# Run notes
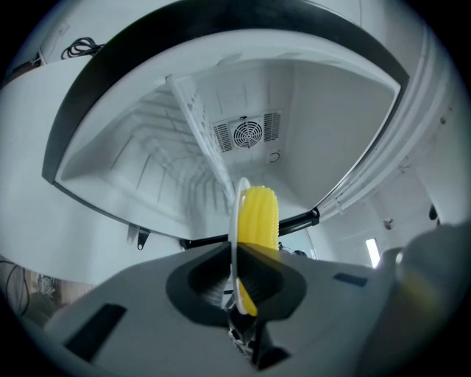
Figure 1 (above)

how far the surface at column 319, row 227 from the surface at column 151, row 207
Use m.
~3.367 m
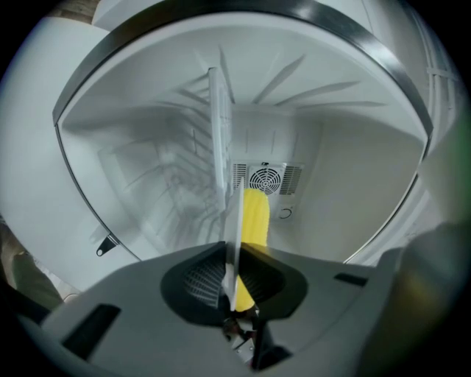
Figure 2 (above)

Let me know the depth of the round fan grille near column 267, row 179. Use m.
~0.272 m
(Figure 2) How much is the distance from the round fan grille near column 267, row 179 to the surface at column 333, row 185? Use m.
~0.156 m
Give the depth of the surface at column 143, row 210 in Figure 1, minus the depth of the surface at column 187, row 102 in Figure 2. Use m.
0.048 m
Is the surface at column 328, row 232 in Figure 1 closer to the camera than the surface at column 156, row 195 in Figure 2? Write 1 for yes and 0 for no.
0
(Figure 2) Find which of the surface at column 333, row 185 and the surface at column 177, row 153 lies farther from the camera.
The surface at column 177, row 153
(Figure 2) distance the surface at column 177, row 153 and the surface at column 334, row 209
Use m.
~0.386 m
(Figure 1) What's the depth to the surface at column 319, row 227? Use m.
~2.396 m
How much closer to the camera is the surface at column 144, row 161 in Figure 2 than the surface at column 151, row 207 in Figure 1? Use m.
0.029 m
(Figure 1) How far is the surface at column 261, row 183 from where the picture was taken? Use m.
~0.402 m
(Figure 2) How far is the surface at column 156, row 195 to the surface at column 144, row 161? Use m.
~0.079 m
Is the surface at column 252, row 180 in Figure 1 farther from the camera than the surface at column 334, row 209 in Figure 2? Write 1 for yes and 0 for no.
1
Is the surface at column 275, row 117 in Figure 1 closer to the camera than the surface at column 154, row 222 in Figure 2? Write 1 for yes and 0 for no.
0
